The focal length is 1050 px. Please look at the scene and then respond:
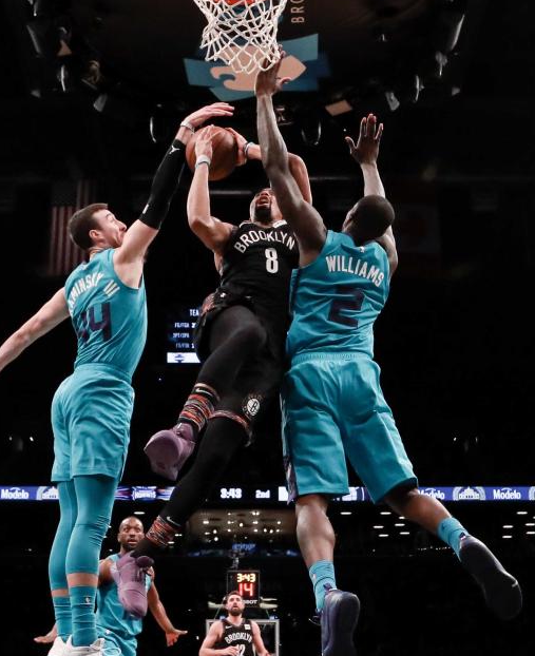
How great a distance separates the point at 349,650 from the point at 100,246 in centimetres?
264

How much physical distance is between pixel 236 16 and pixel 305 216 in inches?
123

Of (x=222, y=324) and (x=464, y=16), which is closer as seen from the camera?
(x=222, y=324)

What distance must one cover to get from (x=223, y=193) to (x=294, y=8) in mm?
7064

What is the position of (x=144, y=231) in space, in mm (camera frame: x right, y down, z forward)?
(-615, -480, 5209)

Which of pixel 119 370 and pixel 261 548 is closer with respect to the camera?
pixel 119 370

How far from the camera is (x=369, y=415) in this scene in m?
4.68

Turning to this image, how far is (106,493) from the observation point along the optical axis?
5058 mm

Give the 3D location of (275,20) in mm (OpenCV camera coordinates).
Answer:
(56, -2048, 6979)

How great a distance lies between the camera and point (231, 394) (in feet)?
14.9

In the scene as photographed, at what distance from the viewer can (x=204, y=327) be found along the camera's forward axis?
501 cm

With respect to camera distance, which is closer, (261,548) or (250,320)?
(250,320)

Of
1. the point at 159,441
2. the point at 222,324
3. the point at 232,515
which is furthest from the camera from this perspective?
the point at 232,515

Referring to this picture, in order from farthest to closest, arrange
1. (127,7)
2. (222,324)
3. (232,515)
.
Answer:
(232,515)
(127,7)
(222,324)

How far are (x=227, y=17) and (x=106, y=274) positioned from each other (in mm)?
3089

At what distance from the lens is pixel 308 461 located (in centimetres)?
458

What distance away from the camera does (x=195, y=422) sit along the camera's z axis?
4343 mm

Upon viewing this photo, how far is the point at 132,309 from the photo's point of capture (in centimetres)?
535

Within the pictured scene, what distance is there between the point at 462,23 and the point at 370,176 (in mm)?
5295

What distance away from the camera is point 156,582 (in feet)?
88.3

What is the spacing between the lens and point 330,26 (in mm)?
9958

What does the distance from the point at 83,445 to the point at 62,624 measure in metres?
0.92

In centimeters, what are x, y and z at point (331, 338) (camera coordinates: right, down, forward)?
(29, 5, 482)
